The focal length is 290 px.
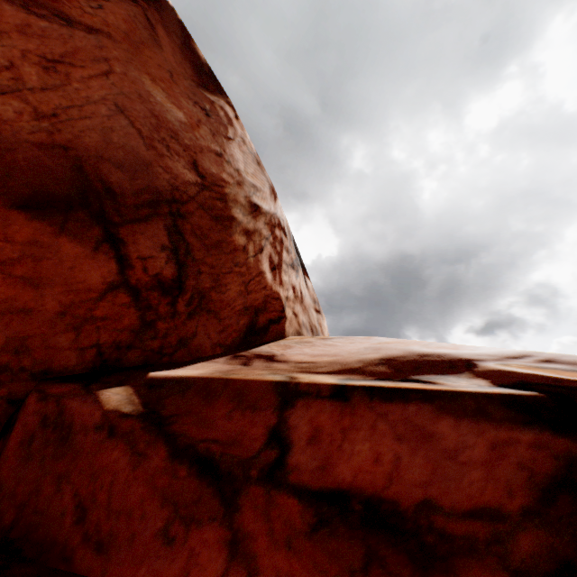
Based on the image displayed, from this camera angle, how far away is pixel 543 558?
6.78 ft

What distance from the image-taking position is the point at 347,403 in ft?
11.1

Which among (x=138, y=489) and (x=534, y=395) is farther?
(x=138, y=489)

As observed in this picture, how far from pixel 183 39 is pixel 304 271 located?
23.9 ft

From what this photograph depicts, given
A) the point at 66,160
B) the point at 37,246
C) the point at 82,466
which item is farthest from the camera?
the point at 66,160

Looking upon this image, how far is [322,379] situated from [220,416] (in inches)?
56.1

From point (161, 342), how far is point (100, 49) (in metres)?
6.18

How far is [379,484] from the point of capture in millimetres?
2682

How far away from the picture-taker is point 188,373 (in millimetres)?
4652

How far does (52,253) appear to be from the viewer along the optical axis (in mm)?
4504

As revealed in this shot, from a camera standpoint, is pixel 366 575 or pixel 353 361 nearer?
pixel 366 575

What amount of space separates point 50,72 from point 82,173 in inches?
87.4

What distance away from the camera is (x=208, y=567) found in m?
2.55

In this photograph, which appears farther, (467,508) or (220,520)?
(220,520)

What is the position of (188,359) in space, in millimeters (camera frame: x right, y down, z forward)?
(-1991, 1414, 5766)

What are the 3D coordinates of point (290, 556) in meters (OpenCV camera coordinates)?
(0.02, 2.30, 2.47)

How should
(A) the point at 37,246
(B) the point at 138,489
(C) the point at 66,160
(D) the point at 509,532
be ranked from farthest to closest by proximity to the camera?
(C) the point at 66,160 > (A) the point at 37,246 > (B) the point at 138,489 > (D) the point at 509,532

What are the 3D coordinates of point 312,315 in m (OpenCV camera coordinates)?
(0.79, 0.91, 9.52)

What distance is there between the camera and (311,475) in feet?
9.53

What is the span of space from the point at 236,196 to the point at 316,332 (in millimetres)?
5029

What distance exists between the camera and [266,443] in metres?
3.31

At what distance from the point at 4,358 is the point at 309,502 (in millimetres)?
5022

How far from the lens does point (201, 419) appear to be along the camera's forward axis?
151 inches
